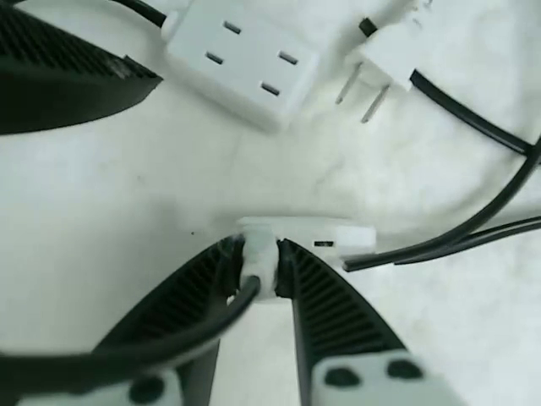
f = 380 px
Guess how far the free two-prong plug at [385, 63] is from the lens. Give it in centimeters.
13.9 cm
quick check: the surface at [395, 64] or the surface at [7, 116] closer to cam?
the surface at [7, 116]
Say whether the surface at [58, 119] sits closer to the lens than the surface at [390, 255] does.
yes
Find the real distance, not the image one, between the outlet block at [241, 59] and the free two-prong plug at [385, 63]. Give it in centimeters.
5.2 cm
